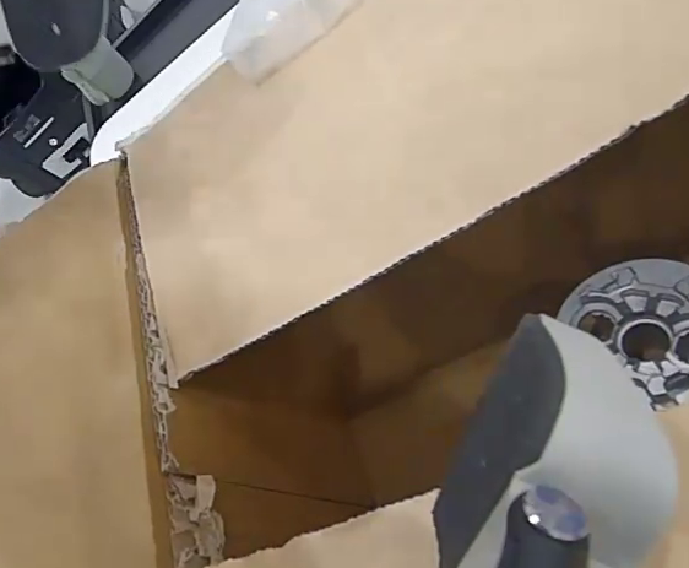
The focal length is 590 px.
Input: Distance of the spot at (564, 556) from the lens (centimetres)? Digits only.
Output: 7.8
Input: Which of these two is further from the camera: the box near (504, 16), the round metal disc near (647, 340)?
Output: round metal disc
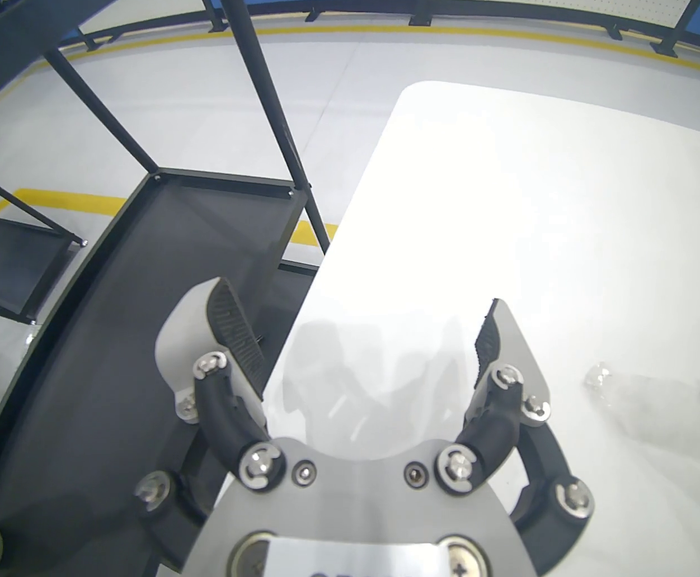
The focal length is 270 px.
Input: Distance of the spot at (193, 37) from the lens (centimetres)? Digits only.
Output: 173.1
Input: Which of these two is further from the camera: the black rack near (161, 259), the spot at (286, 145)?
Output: black rack near (161, 259)
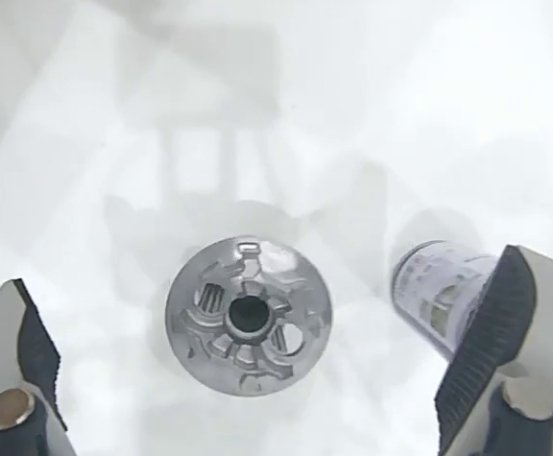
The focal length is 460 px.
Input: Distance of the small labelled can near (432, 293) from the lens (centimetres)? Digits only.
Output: 18.7
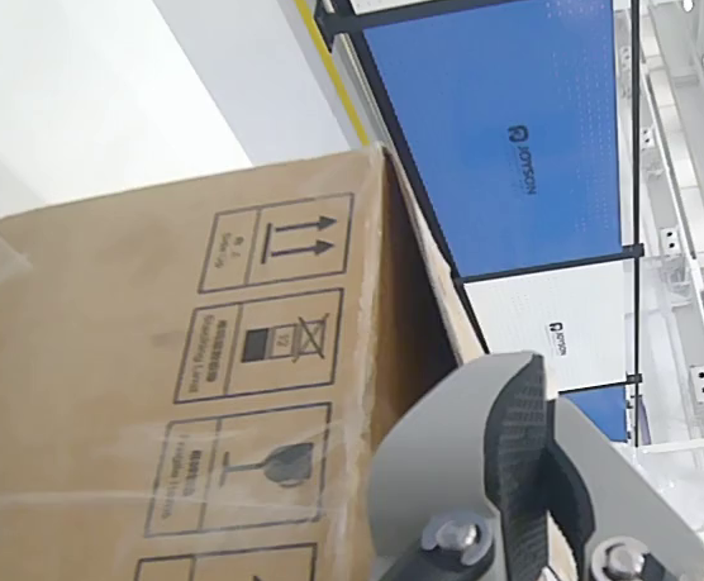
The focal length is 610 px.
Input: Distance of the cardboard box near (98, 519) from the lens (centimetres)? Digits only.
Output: 17.4
